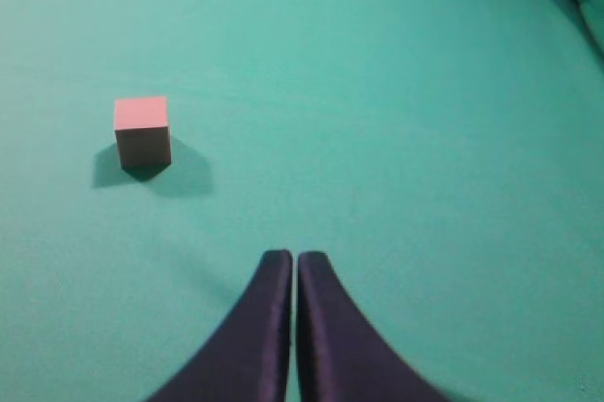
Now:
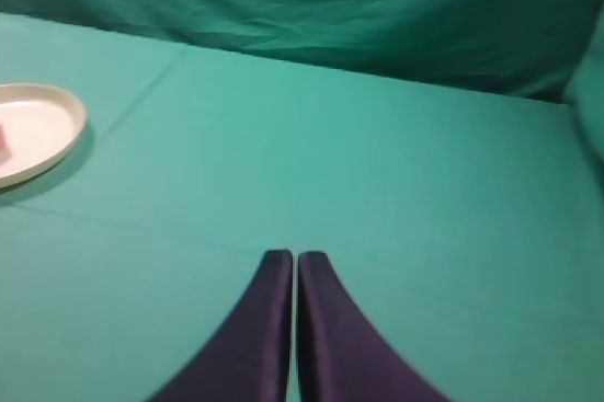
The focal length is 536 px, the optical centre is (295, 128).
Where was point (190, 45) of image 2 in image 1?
out of view
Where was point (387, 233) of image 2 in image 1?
[341, 71]
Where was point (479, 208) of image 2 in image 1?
[445, 46]
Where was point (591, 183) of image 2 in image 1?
[564, 22]
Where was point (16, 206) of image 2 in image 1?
out of view
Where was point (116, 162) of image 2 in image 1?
[6, 12]
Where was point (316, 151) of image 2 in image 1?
[255, 1]
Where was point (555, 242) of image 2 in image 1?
[532, 72]
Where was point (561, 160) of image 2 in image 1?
[530, 5]
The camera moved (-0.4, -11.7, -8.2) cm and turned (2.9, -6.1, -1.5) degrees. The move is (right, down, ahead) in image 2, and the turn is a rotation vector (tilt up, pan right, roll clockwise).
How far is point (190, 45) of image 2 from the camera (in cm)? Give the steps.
In image 1: out of view, so can't triangulate
Depth by eye ≈ 81.1 cm
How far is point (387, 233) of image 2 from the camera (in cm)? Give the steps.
In image 1: (341, 71)
Lens distortion: small
Without the rotation = (341, 71) rotated by (-2.9, 6.1, 1.5) degrees = (400, 100)
Parallax in y = 100 − 233 = -133 px
Pixels from centre = 100 − 128 = -28 px
Depth = (focal length × move down − pixels from centre × move ahead) / parallax = (536 × (-11.7) − (-28) × (-8.2)) / (-133) = (-6271.2 − 229.6) / (-133) = -6500.8 / (-133) = 48.9 cm
